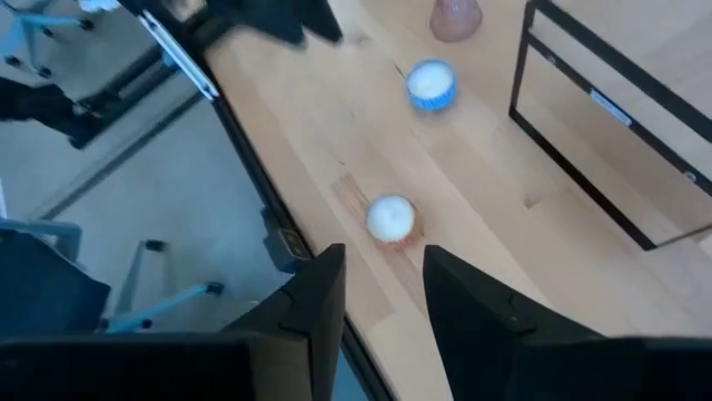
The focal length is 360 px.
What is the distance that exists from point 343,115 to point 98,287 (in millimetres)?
942

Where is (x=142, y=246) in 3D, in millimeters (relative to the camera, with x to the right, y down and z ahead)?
(-918, 199, 1559)

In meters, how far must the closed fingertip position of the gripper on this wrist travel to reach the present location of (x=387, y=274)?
0.33

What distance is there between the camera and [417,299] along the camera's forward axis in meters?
0.41

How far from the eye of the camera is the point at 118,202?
1.75 m

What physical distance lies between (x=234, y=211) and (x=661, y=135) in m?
1.46

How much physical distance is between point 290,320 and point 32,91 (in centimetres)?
76.1

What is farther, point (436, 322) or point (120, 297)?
point (120, 297)

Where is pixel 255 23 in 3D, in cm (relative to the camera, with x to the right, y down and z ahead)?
(-7.6, -13.5, 27.5)

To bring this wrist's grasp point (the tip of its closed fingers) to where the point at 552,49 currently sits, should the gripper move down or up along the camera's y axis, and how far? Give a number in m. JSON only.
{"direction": "up", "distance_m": 0.140}

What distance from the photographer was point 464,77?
473 mm

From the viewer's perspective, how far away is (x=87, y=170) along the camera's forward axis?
190.1 cm

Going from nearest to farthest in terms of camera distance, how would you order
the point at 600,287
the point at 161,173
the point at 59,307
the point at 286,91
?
the point at 600,287
the point at 286,91
the point at 59,307
the point at 161,173

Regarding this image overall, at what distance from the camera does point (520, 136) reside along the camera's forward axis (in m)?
0.43

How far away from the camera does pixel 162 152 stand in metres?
1.76

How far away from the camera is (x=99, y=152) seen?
1908 mm

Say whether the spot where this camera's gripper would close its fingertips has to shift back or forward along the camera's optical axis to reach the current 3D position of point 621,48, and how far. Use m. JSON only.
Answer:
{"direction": "forward", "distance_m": 0.166}

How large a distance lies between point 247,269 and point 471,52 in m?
1.20

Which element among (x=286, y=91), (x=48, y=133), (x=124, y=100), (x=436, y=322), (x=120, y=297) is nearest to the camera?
(x=436, y=322)

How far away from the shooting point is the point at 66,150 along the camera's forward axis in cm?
200.2

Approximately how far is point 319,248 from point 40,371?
1.427 feet

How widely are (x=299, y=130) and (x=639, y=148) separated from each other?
0.41m

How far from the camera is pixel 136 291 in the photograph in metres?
1.56

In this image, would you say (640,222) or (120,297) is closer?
(640,222)

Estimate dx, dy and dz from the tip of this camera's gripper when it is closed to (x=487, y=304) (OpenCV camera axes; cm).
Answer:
(1.5, 0.1, -4.0)

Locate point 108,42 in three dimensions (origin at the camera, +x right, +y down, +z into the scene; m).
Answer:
(-1.485, -0.949, 2.161)

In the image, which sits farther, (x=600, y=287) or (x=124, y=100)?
(x=124, y=100)
